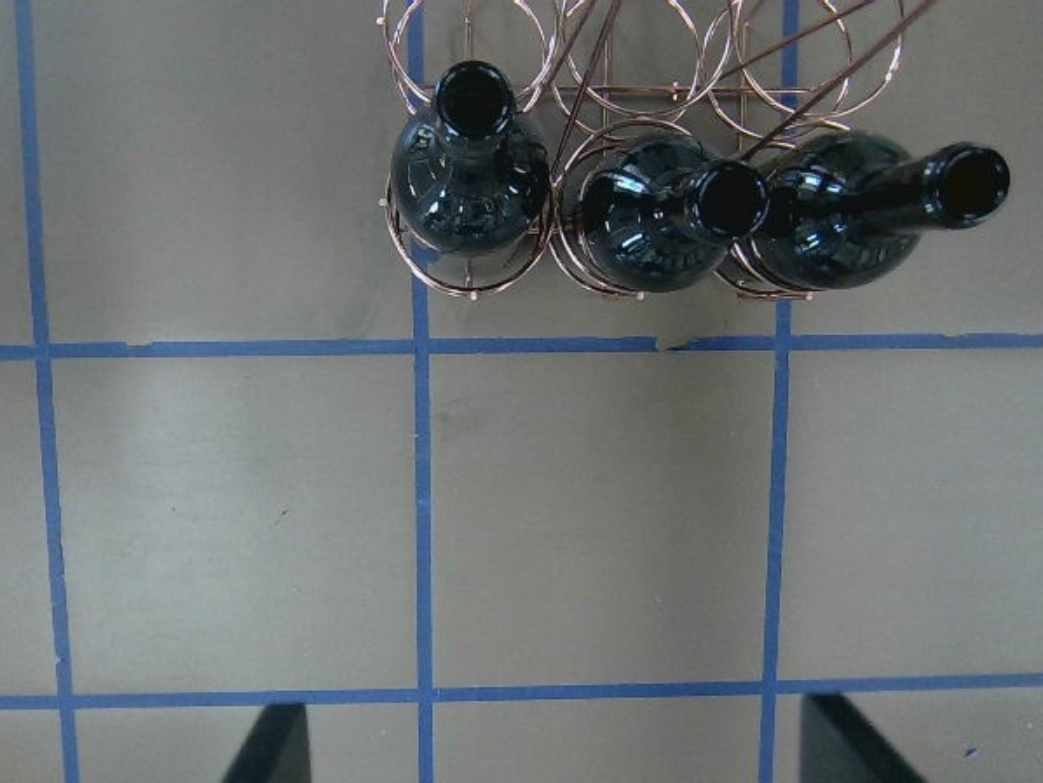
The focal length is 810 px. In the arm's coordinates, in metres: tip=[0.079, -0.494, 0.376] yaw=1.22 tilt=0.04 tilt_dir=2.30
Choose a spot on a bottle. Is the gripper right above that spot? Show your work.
Bottle: at (471, 175)
Spot straight below the gripper: (500, 470)
Error right in the picture ≈ -0.014 m
Error up in the picture ≈ 0.147 m
Picture right, in the arm's axes = (cos(yaw), sin(yaw)) = (cos(1.22), sin(1.22)) = (0.344, 0.939)
Picture up, in the arm's axes = (-sin(yaw), cos(yaw)) = (-0.939, 0.344)
Move = error right × picture right + error up × picture up = -0.014 × (0.344, 0.939) + 0.147 × (-0.939, 0.344) = (-0.143, 0.037) m
New position = tip + move = (0.079, -0.494) + (-0.143, 0.037) = (-0.064, -0.457) m
Length of the move = √((-0.143)² + 0.037²) = 0.148 m
Lined up (within 0.02 m)? 0.148 ≥ 0.02, so no
